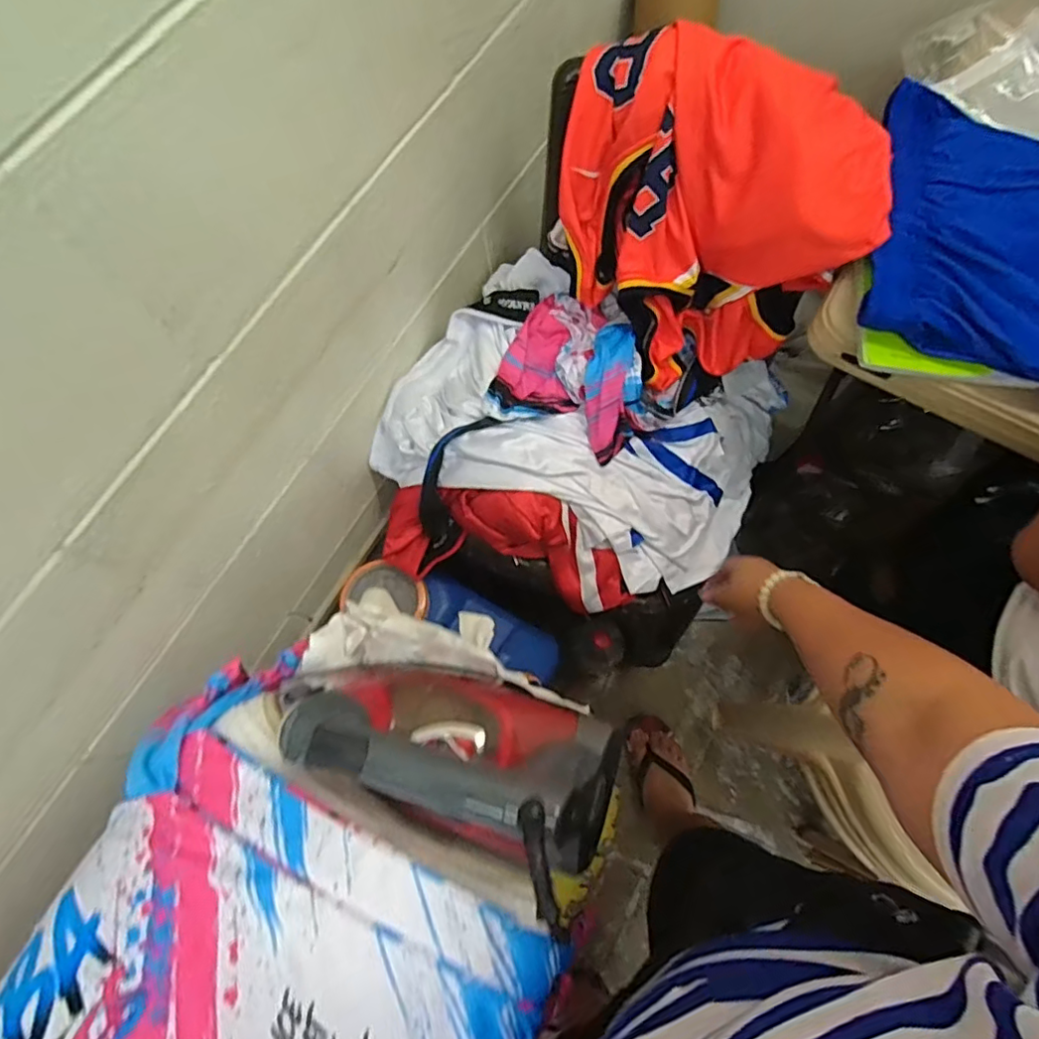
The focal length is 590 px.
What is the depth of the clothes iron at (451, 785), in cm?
42.0
